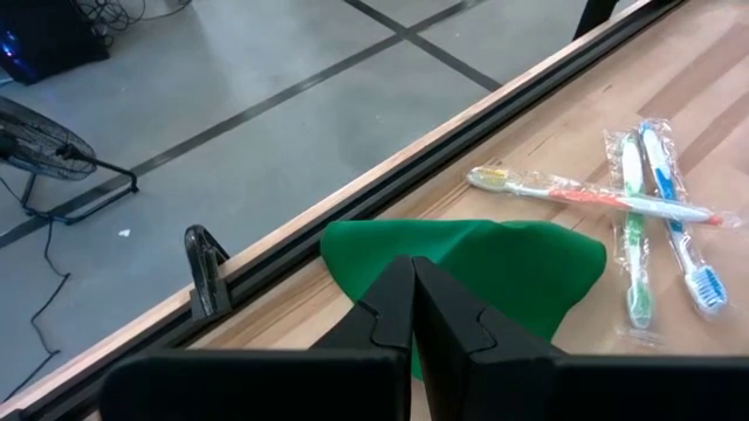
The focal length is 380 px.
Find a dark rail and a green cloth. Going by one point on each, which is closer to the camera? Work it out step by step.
Dark rail: pixel (387, 184), depth ~ 32.6 cm
Green cloth: pixel (492, 269), depth ~ 23.6 cm
Depths: 23.6 < 32.6
Answer: green cloth
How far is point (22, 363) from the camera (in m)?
1.168
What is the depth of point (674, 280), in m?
0.269
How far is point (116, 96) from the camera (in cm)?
198.0
